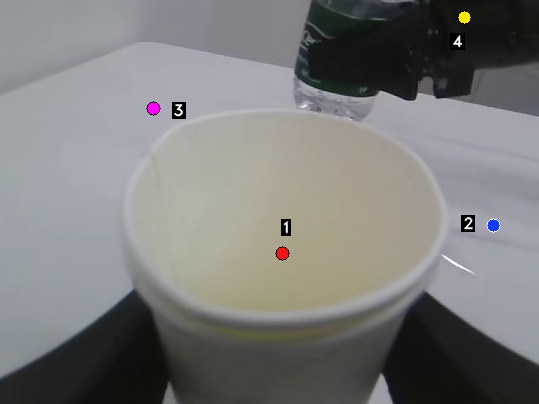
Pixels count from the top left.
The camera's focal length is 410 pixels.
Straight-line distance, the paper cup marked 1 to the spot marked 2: twenty-five centimetres.
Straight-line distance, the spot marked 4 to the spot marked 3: thirty centimetres.
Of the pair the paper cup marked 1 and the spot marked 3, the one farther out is the spot marked 3.
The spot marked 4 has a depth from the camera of twenty-five centimetres.
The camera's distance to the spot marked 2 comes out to thirty-two centimetres.
